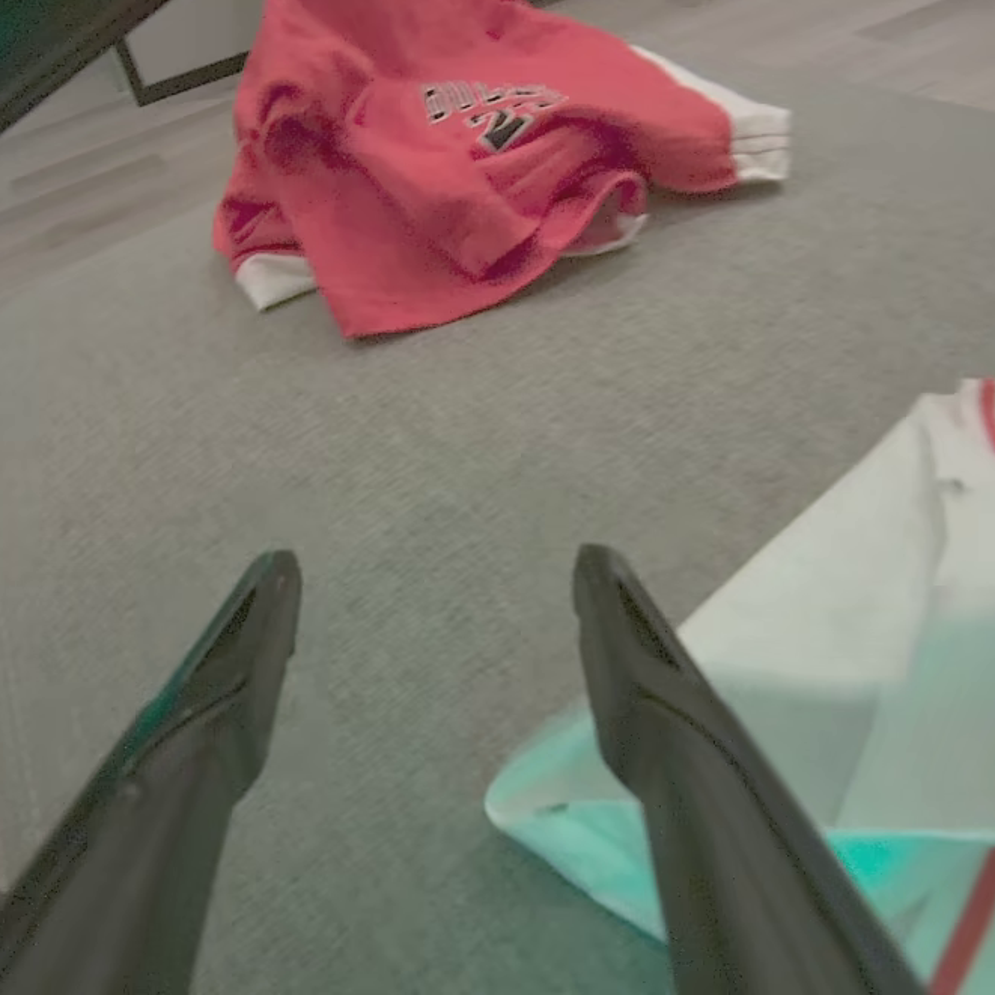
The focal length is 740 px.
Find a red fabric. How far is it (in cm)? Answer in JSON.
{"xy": [428, 222], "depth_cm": 26.1}
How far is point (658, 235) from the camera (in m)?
0.288
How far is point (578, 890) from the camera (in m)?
0.140
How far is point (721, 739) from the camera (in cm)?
7.4
